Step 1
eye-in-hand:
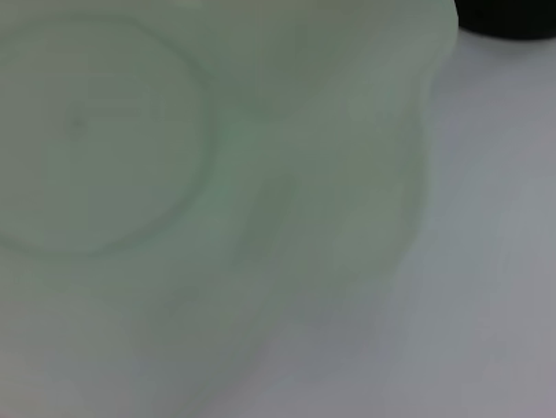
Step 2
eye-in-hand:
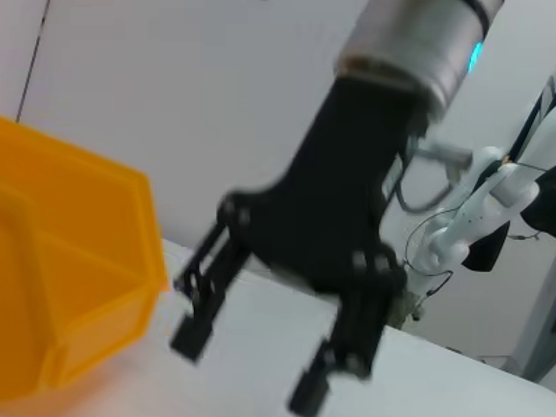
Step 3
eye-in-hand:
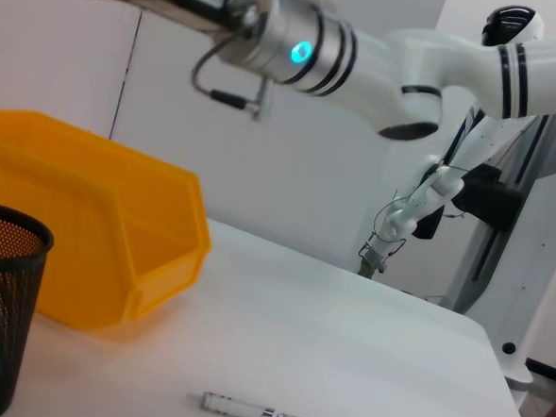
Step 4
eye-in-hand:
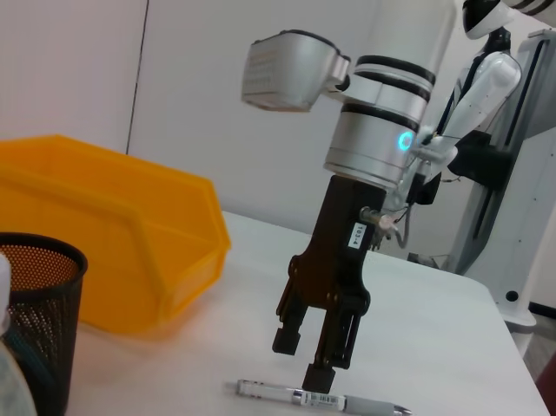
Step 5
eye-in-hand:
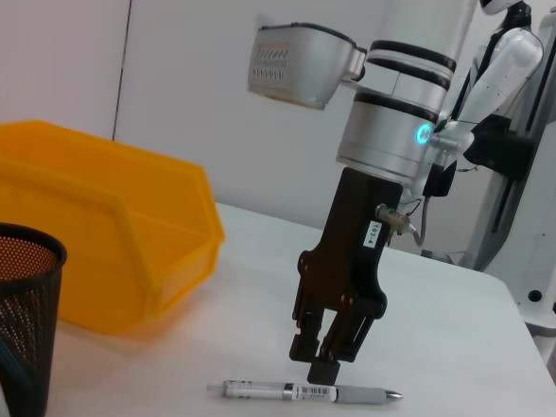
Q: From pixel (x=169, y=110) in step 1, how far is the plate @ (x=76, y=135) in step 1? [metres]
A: 0.032 m.
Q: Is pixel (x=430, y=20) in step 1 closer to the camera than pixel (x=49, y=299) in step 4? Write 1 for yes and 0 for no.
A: 1
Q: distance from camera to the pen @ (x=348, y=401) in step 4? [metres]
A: 0.411 m.
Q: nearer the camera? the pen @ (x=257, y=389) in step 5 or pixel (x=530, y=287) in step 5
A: The pen @ (x=257, y=389) in step 5.
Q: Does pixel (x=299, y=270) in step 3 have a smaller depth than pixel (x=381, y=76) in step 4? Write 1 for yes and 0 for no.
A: 0
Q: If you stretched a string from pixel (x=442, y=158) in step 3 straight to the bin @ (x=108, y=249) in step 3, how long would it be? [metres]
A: 1.788 m.
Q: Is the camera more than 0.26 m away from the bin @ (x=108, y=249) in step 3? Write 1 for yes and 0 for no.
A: 1
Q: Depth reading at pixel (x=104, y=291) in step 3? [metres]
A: 0.416 m.
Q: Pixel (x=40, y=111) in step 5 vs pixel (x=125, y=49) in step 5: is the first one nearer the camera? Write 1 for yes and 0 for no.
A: 1
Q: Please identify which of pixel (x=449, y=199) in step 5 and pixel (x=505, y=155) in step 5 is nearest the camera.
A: Pixel (x=505, y=155) in step 5.
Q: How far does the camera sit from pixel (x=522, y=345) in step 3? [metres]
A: 1.966 m.
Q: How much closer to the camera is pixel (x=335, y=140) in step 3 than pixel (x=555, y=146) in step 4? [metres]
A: 0.993 m.
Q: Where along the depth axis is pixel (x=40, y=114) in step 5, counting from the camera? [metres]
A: 0.687 m.
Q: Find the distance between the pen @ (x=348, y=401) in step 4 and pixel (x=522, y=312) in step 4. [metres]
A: 1.800 m.
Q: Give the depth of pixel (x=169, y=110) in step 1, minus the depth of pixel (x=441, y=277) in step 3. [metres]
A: -2.214 m.
